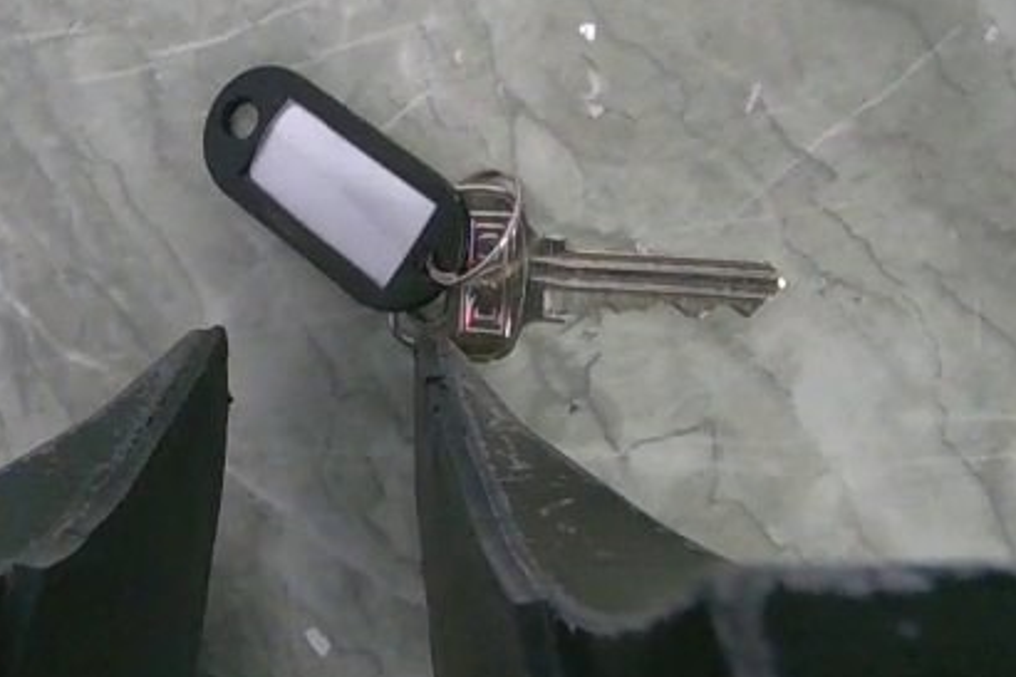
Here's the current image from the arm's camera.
If the screen darkens row by row starting at the bottom, which of the black key fob or the small silver key at 553,286 goes dark first?
A) the small silver key B) the black key fob
Answer:
A
If one person said the small silver key at 553,286 is left of the black key fob and another said the black key fob is left of the small silver key at 553,286, which claim would be right, the first claim or the second claim?
A) the second claim B) the first claim
Answer:
A
To set a cup at the far right of the pair in the image, next to which object should it go, the black key fob or the small silver key at 553,286?
A) the small silver key B) the black key fob
Answer:
A
